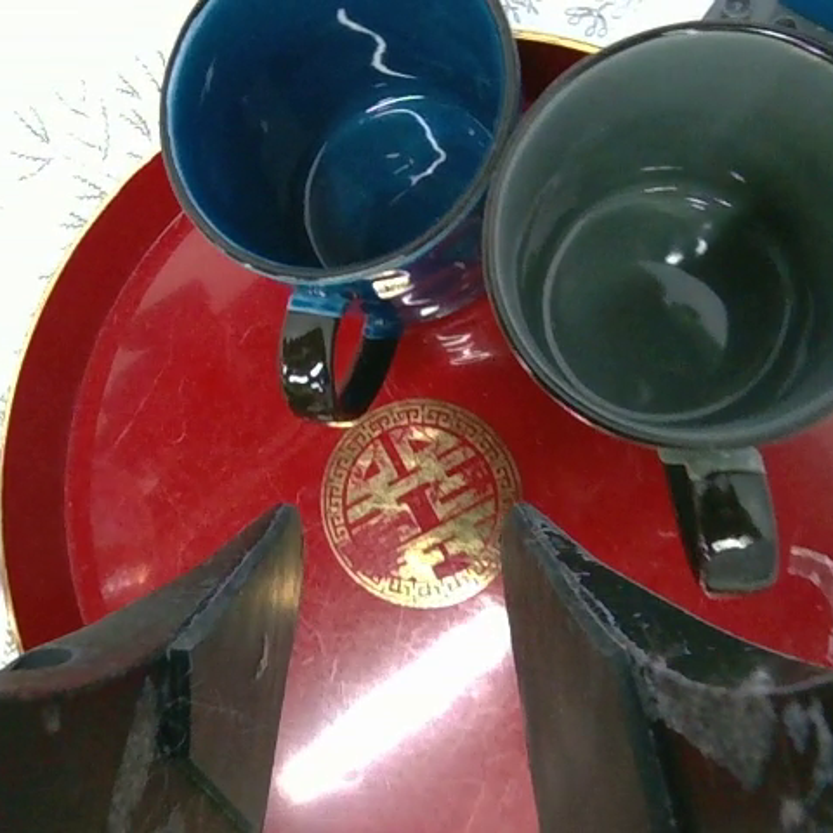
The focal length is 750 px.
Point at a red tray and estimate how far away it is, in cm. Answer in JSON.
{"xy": [165, 452], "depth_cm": 27.8}
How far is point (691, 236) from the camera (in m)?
0.23
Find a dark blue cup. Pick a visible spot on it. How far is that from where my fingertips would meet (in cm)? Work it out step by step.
Where the fingertips would meet: pixel (400, 517), depth ≈ 14.9 cm
Dark blue cup: pixel (339, 131), depth ≈ 25.2 cm
Forward = object depth − fingertip depth = 25.2 − 14.9 = 10.3 cm
Right of the fingertips ≈ -2.1 cm
Down from the fingertips ≈ -11.7 cm
Total distance = √(forward² + right² + down²) = √(10.3² + (-2.1)² + (-11.7)²) = 15.7 cm
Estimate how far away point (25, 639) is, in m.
0.27
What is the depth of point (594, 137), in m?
0.18
